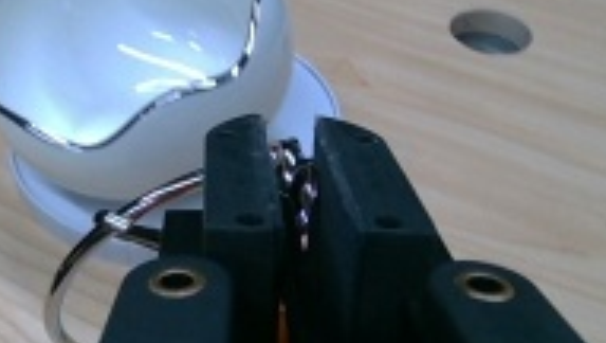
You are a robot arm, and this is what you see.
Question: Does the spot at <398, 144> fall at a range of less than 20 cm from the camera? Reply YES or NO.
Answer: NO

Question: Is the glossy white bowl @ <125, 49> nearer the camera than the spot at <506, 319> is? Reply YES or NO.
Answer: NO

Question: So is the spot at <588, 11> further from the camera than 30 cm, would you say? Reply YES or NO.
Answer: YES

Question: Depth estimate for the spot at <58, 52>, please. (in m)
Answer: 0.315 m

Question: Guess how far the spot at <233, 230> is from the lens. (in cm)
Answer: 8.0 cm

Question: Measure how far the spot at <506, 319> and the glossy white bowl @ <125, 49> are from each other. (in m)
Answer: 0.287 m

